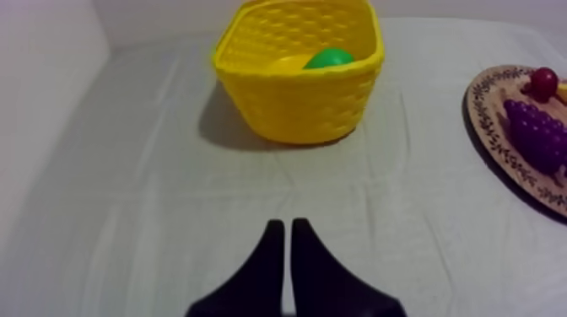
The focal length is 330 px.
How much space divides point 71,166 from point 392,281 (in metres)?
0.46

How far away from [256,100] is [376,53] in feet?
0.45

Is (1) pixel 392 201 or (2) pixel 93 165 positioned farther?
(2) pixel 93 165

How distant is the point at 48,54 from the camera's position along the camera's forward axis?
0.46 metres

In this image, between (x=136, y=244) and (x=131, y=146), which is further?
(x=131, y=146)

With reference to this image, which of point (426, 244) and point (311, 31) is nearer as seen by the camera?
point (426, 244)

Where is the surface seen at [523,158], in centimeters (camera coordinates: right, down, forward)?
(30.0, -0.4, 32.7)

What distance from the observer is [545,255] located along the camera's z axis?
24.2cm

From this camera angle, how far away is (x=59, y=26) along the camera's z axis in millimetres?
477

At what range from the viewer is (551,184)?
0.29m

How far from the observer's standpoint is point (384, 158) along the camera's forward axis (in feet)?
1.19

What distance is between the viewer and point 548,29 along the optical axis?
568 mm

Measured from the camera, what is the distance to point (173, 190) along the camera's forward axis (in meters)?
0.36

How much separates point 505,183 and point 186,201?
14.44 inches

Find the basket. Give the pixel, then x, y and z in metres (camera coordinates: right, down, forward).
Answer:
[295,101], at (0.013, -0.060, 0.328)

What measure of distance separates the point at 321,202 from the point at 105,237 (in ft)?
0.81

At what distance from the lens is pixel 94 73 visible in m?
0.61

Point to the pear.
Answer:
[329,60]

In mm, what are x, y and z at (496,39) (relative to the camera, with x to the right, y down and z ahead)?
(451, -258, 546)
